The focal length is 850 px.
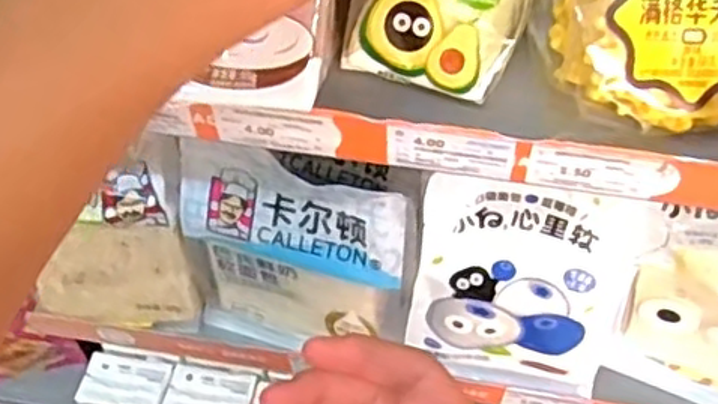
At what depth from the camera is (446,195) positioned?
1.408 ft

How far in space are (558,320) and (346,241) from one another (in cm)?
12.7

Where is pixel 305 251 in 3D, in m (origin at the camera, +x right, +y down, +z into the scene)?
(-0.030, 0.028, 0.486)

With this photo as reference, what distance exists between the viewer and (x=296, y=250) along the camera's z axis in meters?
0.49

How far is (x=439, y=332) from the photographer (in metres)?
0.50

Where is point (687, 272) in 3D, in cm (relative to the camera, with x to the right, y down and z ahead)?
(17.9, 3.8, 45.6)

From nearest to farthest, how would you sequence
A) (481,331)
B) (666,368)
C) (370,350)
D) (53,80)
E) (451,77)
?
(53,80) → (370,350) → (451,77) → (481,331) → (666,368)

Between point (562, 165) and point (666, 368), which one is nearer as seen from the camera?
point (562, 165)

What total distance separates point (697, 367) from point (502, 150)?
26.9cm

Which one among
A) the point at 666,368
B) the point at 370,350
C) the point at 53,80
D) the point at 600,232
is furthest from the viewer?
the point at 666,368

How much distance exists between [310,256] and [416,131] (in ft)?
0.52

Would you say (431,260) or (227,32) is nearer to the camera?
(227,32)

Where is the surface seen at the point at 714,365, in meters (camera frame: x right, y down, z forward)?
(0.221, 0.102, 0.523)

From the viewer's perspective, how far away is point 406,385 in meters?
0.33

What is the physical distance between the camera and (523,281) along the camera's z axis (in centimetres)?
46.1

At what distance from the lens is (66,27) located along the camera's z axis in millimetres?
230

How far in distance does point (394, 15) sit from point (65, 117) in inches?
6.82

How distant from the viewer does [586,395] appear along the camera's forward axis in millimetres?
525

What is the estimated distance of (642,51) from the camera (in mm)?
329

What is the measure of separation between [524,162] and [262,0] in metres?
0.15

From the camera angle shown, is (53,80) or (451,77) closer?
(53,80)

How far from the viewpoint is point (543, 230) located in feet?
1.46

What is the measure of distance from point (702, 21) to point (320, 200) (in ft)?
0.74
